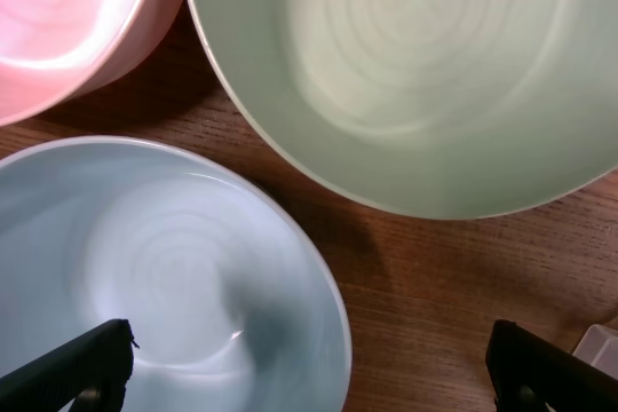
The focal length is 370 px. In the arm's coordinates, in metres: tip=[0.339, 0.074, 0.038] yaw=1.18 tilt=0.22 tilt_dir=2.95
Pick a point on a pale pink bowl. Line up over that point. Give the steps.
Pale pink bowl: at (34, 50)
Where the gripper would land: (312, 300)
Error right in the image ≈ -0.098 m
Error up in the image ≈ 0.077 m
Image right, in the arm's axes = (cos(yaw), sin(yaw)) = (cos(1.18), sin(1.18)) = (0.381, 0.925)
Image up, in the arm's axes = (-sin(yaw), cos(yaw)) = (-0.925, 0.381)
Move = error right × image right + error up × image up = -0.098 × (0.381, 0.925) + 0.077 × (-0.925, 0.381) = (-0.109, -0.061) m
Target = tip + move = (0.339, 0.074) + (-0.109, -0.061) = (0.230, 0.013) m
Distance to move = √((-0.109)² + (-0.061)²) = 0.125 m
Lined up before moving (within 0.02 m)? 0.125 ≥ 0.02, so no
